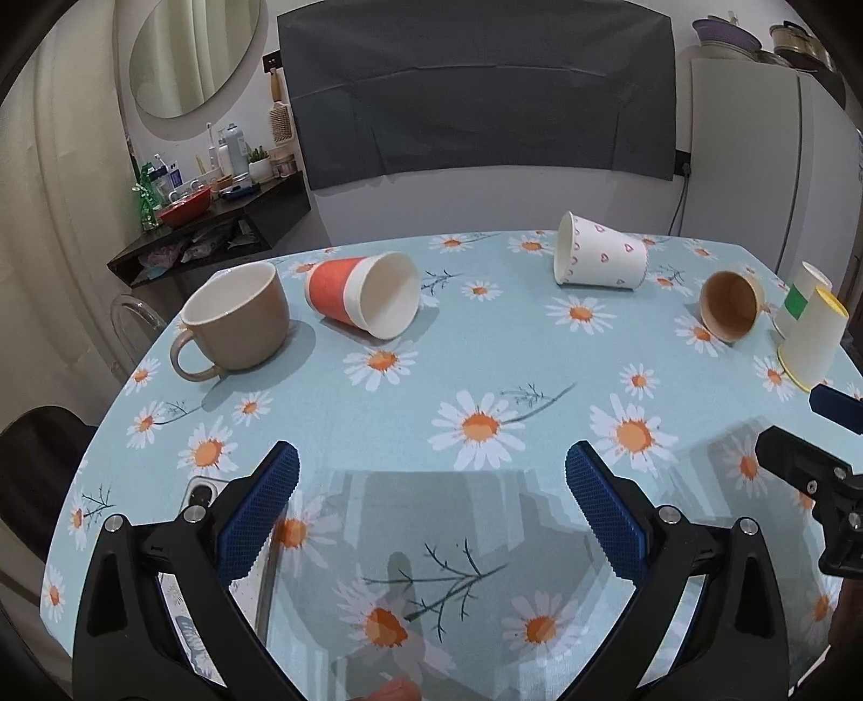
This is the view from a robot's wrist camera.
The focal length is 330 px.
### I'm curious how wide the orange-and-white paper cup at [372, 293] is.
6.1 centimetres

### Looking at this photo, what's the depth of the orange-and-white paper cup at [372, 293]?
26.1 centimetres

### What would a ruler say the orange-and-white paper cup at [372, 293] is, lengthwise?
10.1 centimetres

### Measure how far the phone at [253, 592] and the orange-and-white paper cup at [372, 293] are from each other.
22.7 centimetres

